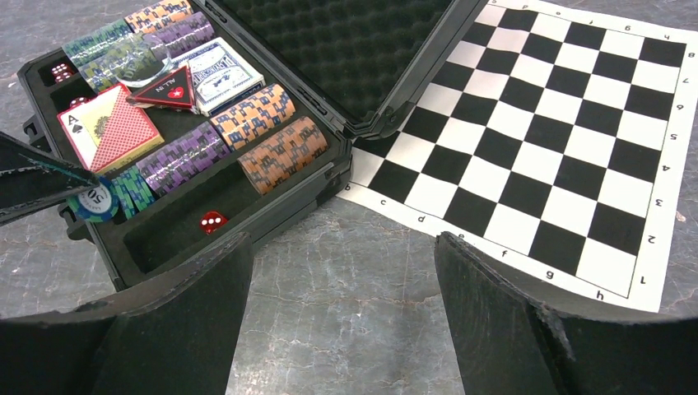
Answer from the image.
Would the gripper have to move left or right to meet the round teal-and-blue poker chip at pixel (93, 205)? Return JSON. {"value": "left"}
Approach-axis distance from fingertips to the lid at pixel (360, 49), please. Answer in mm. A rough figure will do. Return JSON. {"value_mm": 224}
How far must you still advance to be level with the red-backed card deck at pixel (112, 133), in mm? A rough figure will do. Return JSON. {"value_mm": 159}
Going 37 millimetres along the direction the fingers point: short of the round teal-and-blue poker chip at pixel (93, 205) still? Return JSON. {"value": true}
